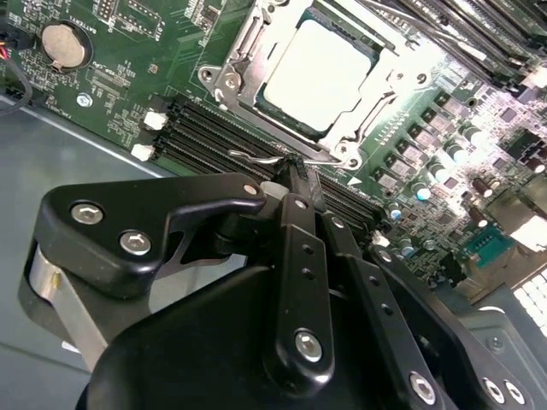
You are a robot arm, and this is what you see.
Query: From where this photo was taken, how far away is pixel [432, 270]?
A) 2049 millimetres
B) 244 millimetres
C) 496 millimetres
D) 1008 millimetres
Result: B)
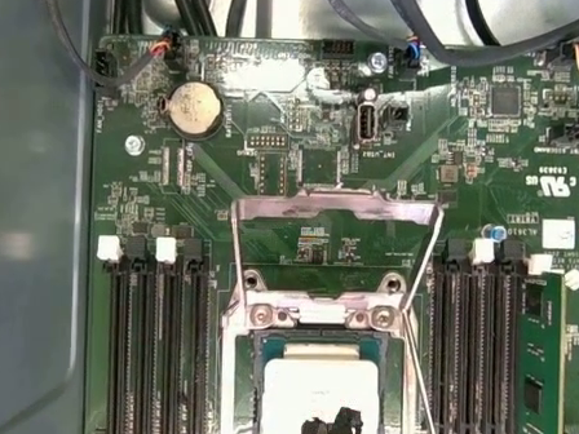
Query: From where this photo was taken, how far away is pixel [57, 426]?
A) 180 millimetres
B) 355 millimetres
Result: A)
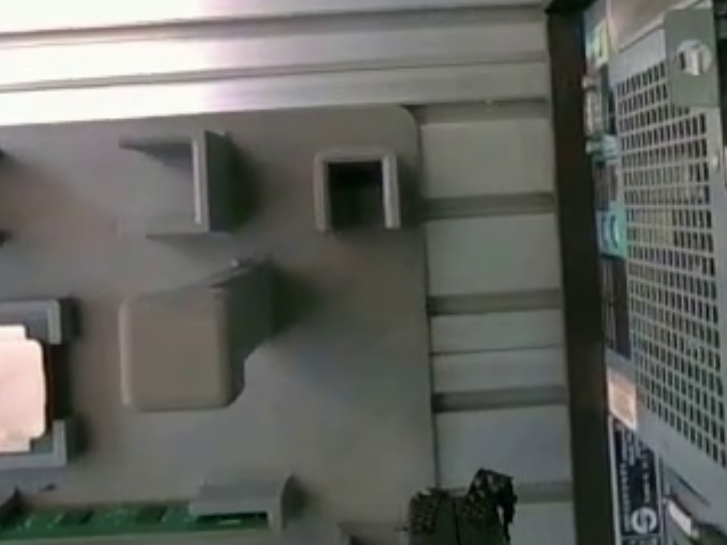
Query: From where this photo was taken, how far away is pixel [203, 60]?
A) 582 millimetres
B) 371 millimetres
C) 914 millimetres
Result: B)
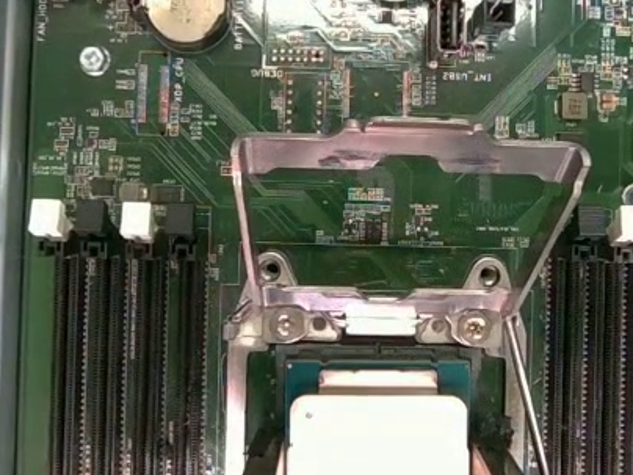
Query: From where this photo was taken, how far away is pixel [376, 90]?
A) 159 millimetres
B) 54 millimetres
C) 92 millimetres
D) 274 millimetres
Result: A)
